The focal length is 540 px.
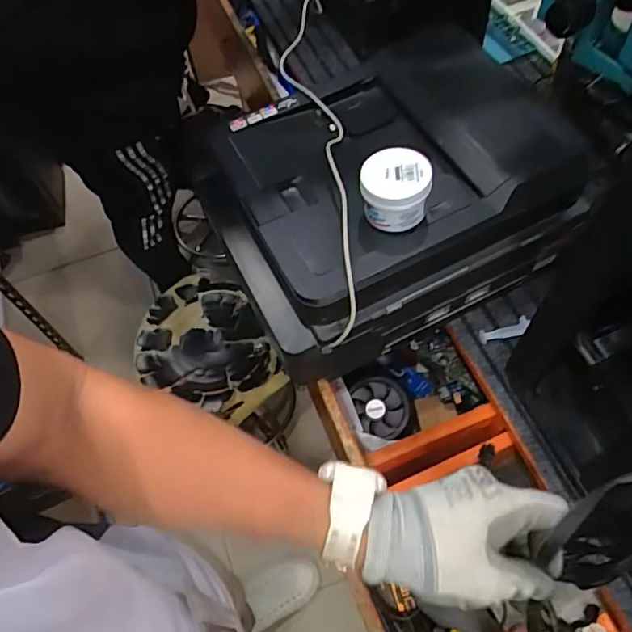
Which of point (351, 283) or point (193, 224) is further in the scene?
point (193, 224)

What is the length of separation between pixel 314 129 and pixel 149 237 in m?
0.701

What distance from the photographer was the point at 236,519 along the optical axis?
0.385m

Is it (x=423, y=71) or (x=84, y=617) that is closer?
(x=84, y=617)

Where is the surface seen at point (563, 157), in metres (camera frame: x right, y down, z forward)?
(0.298, -0.191, 0.646)

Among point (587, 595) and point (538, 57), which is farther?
point (538, 57)

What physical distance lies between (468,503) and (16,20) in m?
1.013

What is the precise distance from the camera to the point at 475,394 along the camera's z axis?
81.1cm

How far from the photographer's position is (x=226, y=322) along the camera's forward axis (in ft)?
3.794

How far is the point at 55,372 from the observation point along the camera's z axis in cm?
32.8

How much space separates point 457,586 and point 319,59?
1.033m

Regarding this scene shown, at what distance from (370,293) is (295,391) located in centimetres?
92.0

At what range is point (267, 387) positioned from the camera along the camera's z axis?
1.062 m

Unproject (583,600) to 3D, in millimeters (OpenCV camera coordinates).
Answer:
(342, 364, 685)

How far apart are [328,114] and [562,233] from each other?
0.358 m

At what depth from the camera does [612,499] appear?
1.434 feet

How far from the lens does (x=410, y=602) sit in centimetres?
71.9

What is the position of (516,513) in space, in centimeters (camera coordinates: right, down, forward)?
(13.0, 12.8, 34.8)

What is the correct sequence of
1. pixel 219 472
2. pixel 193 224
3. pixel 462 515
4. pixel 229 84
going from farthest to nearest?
1. pixel 229 84
2. pixel 193 224
3. pixel 219 472
4. pixel 462 515

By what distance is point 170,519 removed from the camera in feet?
1.255

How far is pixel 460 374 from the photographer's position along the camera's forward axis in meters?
0.818

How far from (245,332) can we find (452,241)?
1.952ft

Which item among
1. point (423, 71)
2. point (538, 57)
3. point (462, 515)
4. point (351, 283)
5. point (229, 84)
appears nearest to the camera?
point (462, 515)
